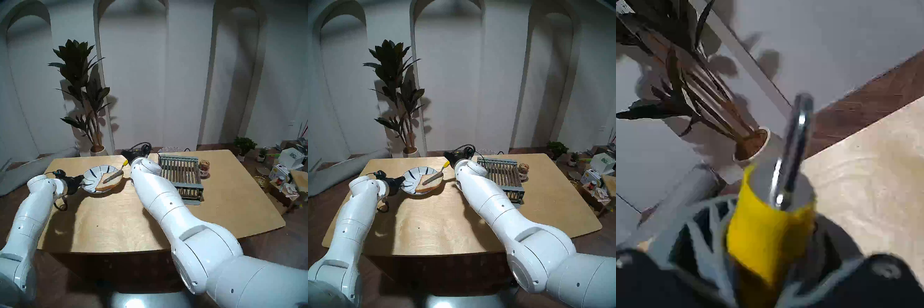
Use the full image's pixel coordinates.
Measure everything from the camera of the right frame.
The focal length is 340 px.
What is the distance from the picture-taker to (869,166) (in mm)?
296

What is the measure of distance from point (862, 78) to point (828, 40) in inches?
10.85

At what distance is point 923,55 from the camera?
61.23 inches

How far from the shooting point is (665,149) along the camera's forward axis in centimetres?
194.3

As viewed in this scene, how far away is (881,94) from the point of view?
5.167ft

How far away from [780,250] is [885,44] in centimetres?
167.9

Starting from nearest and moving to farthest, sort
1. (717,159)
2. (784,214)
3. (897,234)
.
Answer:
1. (784,214)
2. (897,234)
3. (717,159)

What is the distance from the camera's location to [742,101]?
5.156 feet

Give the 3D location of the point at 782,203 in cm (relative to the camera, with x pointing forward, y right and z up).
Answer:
(8.3, 0.3, -1.2)

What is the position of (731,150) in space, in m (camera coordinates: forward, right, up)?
(1.738, -0.192, 0.004)

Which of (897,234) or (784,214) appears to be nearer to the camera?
(784,214)

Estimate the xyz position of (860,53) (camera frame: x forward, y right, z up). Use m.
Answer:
(1.605, 0.444, 0.476)

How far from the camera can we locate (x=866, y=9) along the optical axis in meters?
1.469

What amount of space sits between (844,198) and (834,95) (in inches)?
60.12

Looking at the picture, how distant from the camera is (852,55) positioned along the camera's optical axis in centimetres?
161.5

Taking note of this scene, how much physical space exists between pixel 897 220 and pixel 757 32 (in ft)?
4.705

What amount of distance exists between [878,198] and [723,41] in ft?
4.141

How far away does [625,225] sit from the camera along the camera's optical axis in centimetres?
216.3

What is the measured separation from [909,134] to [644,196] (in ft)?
7.024

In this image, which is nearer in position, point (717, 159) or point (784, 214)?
point (784, 214)

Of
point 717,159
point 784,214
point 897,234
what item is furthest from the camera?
point 717,159

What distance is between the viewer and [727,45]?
140.8 cm
